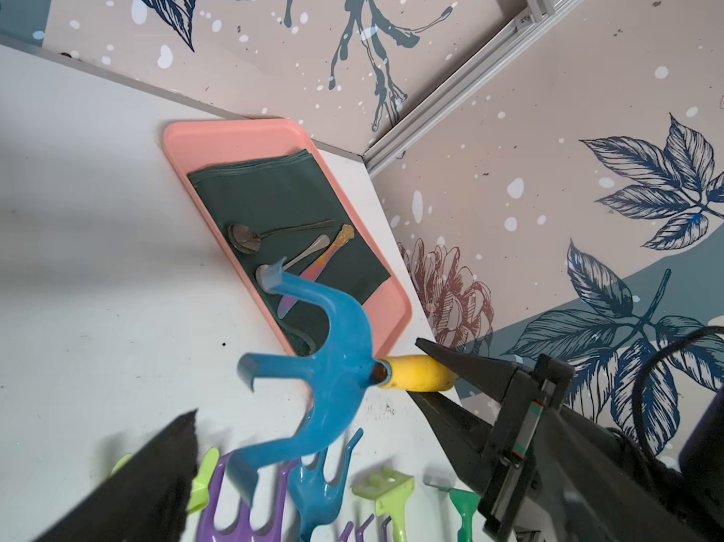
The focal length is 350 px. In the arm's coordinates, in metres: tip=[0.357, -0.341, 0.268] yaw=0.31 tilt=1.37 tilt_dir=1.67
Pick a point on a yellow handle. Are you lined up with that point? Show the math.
Yellow handle: pixel (416, 373)
Spot straight below the gripper: (81, 535)
Offset right in the picture ≈ 0.110 m
Offset up in the picture ≈ 0.071 m
Picture right, in the arm's axes = (cos(yaw), sin(yaw)) = (cos(0.31), sin(0.31)) = (0.952, 0.305)
Picture up, in the arm's axes = (-sin(yaw), cos(yaw)) = (-0.305, 0.952)
Move = offset right · picture right + offset up · picture up = 0.110 · (0.952, 0.305) + 0.071 · (-0.305, 0.952) = (0.083, 0.101) m
Target = tip + move = (0.357, -0.341) + (0.083, 0.101) = (0.440, -0.240) m
Distance to move = √(0.083² + 0.101²) = 0.131 m
Lined up (within 0.02 m)? 0.131 ≥ 0.02, so no
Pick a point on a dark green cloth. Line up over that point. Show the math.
Dark green cloth: pixel (275, 192)
Spot straight below the gripper: (81, 535)
Offset right in the picture ≈ 0.052 m
Offset up in the picture ≈ 0.357 m
Picture right, in the arm's axes = (cos(yaw), sin(yaw)) = (cos(0.31), sin(0.31)) = (0.952, 0.305)
Picture up, in the arm's axes = (-sin(yaw), cos(yaw)) = (-0.305, 0.952)
Move = offset right · picture right + offset up · picture up = 0.052 · (0.952, 0.305) + 0.357 · (-0.305, 0.952) = (-0.059, 0.356) m
Target = tip + move = (0.357, -0.341) + (-0.059, 0.356) = (0.298, 0.015) m
Distance to move = √((-0.059)² + 0.356²) = 0.361 m
Lined up before moving (within 0.02 m)? 0.361 ≥ 0.02, so no
